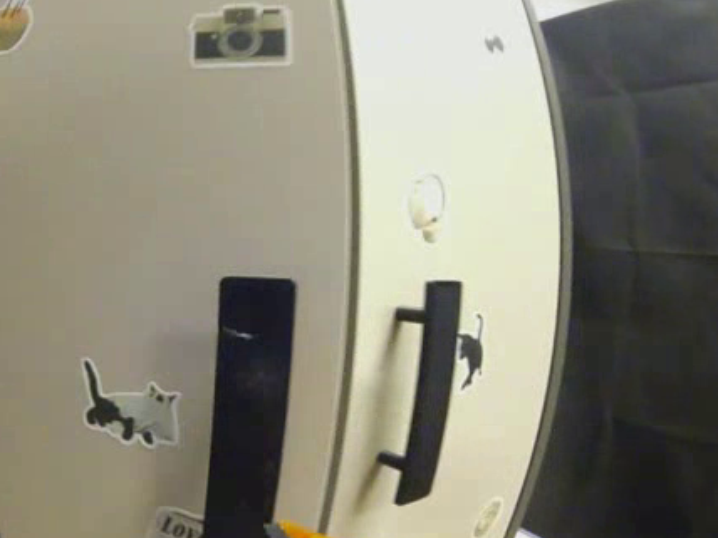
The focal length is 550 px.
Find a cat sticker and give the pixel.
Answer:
(130, 408)

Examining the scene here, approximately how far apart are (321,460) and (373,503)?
0.157ft

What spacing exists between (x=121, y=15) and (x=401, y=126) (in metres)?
0.152

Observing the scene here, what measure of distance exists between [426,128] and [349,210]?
0.076 m

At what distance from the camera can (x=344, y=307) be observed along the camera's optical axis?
212 millimetres

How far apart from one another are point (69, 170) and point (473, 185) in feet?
0.689

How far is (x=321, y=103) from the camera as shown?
21.6 centimetres

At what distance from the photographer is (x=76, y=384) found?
0.221 m

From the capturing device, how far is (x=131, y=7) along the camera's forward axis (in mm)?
226

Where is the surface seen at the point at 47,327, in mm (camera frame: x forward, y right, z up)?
(223, -147, -33)

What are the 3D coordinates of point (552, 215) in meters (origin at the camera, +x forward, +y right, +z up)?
(0.379, 0.148, 0.043)

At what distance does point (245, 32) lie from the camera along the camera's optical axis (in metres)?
0.220

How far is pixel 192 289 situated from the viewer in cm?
21.8

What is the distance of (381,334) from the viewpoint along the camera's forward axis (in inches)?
8.84

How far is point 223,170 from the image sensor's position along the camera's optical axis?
219mm
